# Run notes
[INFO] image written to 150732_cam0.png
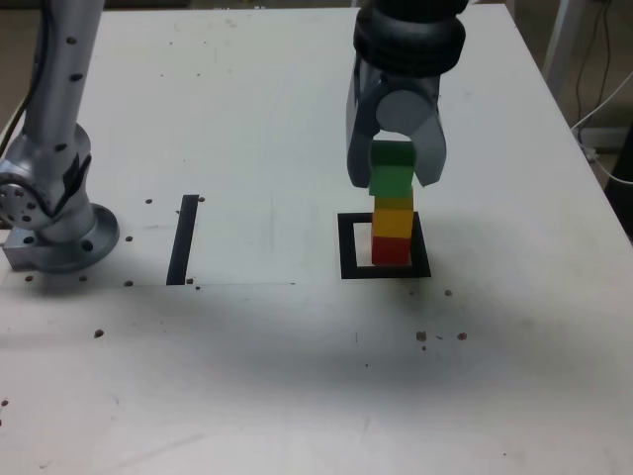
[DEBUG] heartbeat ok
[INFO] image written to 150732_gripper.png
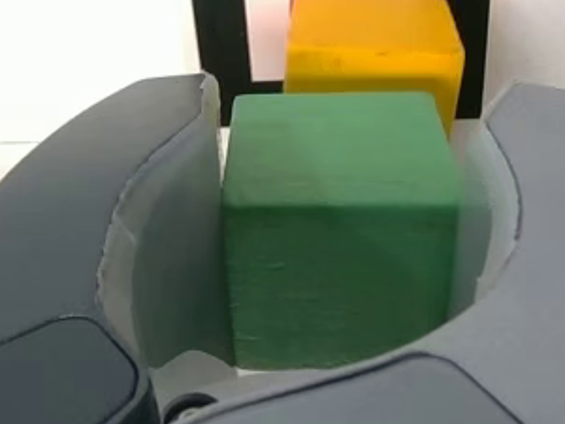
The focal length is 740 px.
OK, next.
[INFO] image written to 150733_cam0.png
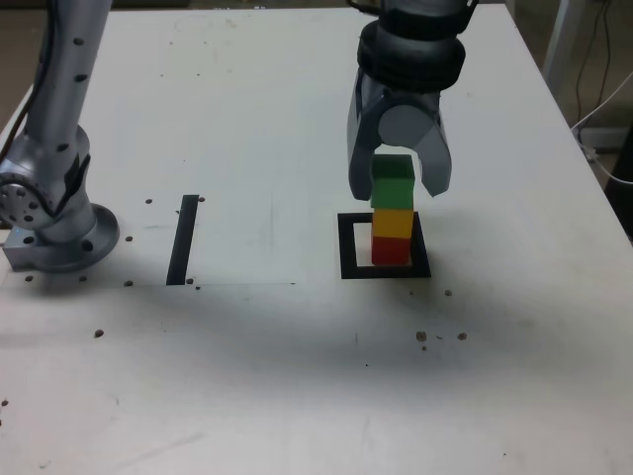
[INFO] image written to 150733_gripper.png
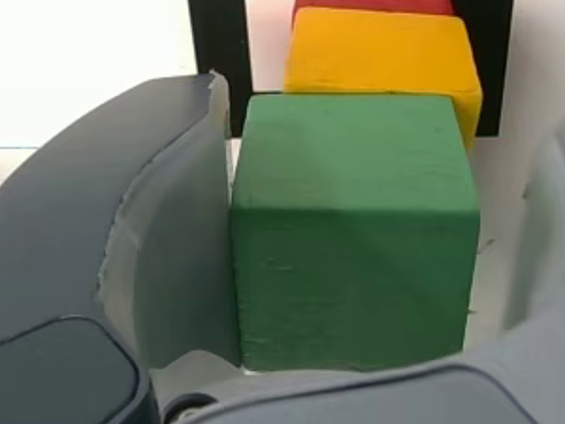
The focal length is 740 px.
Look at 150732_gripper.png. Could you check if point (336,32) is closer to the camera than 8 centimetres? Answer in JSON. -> {"value": false}
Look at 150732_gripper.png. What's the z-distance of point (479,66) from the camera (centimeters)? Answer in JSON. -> {"value_cm": 25.0}
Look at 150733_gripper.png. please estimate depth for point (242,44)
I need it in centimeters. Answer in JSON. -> {"value_cm": 23.1}
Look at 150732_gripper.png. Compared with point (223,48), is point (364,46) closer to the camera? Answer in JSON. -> {"value": true}
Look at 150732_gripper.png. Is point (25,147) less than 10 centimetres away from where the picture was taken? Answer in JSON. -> {"value": false}
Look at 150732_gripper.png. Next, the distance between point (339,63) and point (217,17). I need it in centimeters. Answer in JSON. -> {"value_cm": 8.7}
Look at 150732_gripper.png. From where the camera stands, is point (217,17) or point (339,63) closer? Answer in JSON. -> {"value": "point (339,63)"}
